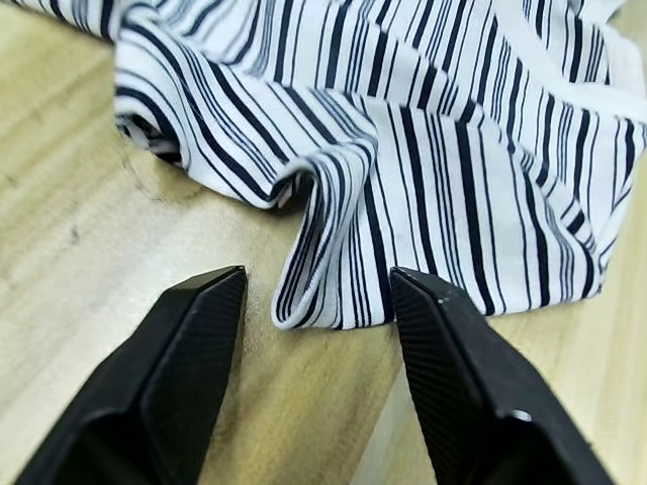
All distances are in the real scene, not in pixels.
Measured point to point, pixel (x=173, y=189) and pixel (x=369, y=122) are 8 cm apart.
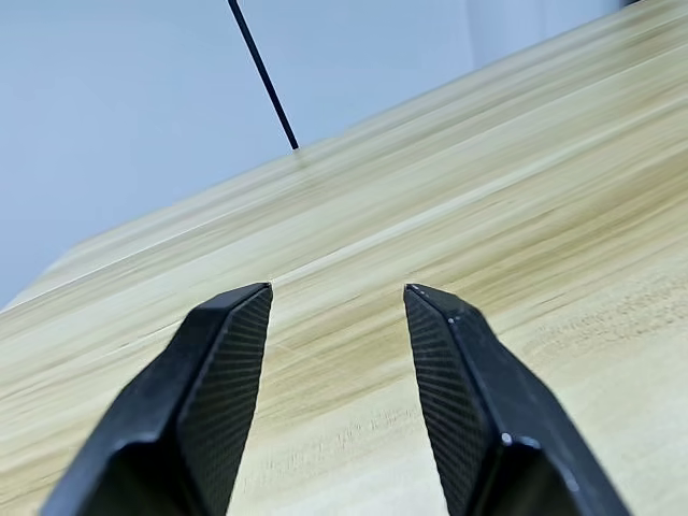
Measured point to point, pixel (x=654, y=201) and pixel (x=424, y=144) are 31 cm apart.
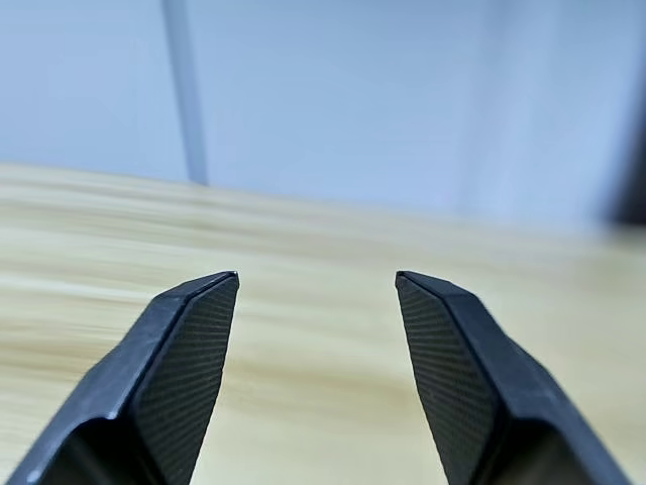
Measured point to point, pixel (x=412, y=342) and pixel (x=199, y=304) are 6 cm apart.
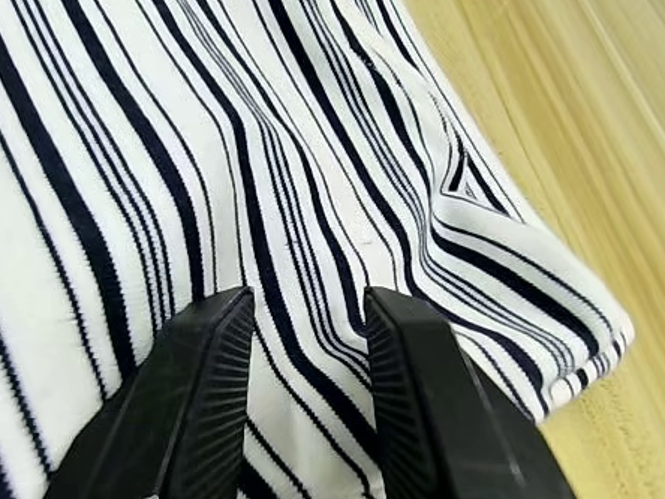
Measured point to point, pixel (x=152, y=96) and pixel (x=629, y=242) are 20 cm apart.
